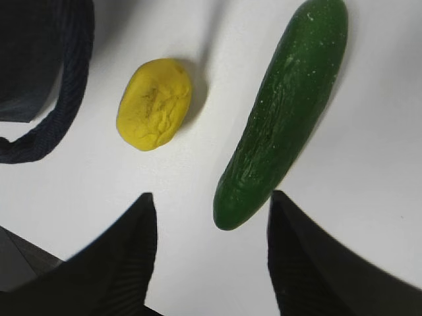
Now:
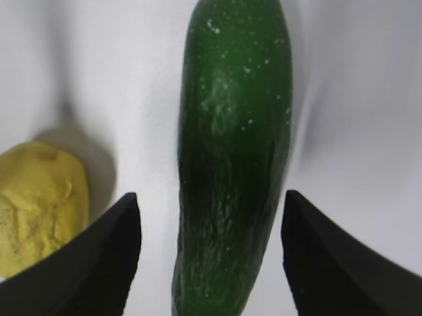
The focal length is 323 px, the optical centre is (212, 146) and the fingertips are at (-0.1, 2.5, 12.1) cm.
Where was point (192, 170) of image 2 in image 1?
[270, 92]
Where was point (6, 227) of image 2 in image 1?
[148, 99]
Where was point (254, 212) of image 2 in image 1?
[298, 128]
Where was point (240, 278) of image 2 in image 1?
[273, 172]
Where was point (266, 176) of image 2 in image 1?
[311, 107]
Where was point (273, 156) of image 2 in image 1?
[317, 100]
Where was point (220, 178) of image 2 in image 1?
[285, 101]
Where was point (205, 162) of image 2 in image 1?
[280, 89]
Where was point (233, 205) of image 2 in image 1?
[287, 119]
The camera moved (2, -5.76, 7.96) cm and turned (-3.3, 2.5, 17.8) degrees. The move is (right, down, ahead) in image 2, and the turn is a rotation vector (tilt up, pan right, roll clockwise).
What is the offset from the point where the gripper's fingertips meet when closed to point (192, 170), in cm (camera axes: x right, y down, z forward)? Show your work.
Same point in image 1: (270, 92)
Lens distortion: small
Without the rotation = (270, 92) rotated by (3.3, -2.5, -17.8) degrees = (234, 60)
Parallax in y = 60 − 170 = -110 px
Pixels from centre = 60 − 146 = -86 px
Depth = (focal length × move down − pixels from centre × move ahead) ÷ parallax = (323 × (-5.76) − (-86) × 7.96) ÷ (-110) = (-1860.48 − (-684.56)) ÷ (-110) = -1175.92 ÷ (-110) = 10.7 cm
Right of the camera = (x − centre x) × depth ÷ focal length = (192 − 212) × 10.7 ÷ 323 = -0.7 cm
Down from the camera = (y − centre y) × depth ÷ focal length = (170 − 146) × 10.7 ÷ 323 = 0.8 cm
Offset = (right, down, depth) − fingertips = (-0.7, 0.8, 10.7) − (-0.1, 2.5, 12.1) = (-0.6, -1.7, -1.4) cm
Would the fingertips close on that exact spot? no
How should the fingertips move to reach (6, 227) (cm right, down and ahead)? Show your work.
Same point in image 1: (148, 99)
Lens distortion: small
Without the rotation = (148, 99) rotated by (3.3, -2.5, -17.8) degrees = (118, 104)
Parallax in y = 104 − 227 = -123 px
Pixels from centre = 104 − 146 = -42 px
Depth = (focal length × move down − pixels from centre × move ahead) ÷ parallax = (323 × (-5.76) − (-42) × 7.96) ÷ (-123) = (-1860.48 − (-334.32)) ÷ (-123) = -1526.16 ÷ (-123) = 12.4 cm
Right of the camera = (x − centre x) × depth ÷ focal length = (6 − 212) × 12.4 ÷ 323 = -7.9 cm
Down from the camera = (y − centre y) × depth ÷ focal length = (227 − 146) × 12.4 ÷ 323 = 3.1 cm
Offset = (right, down, depth) − fingertips = (-7.9, 3.1, 12.4) − (-0.1, 2.5, 12.1) = (-7.8, 0.6, 0.3) cm
Would the fingertips close on that exact spot? no
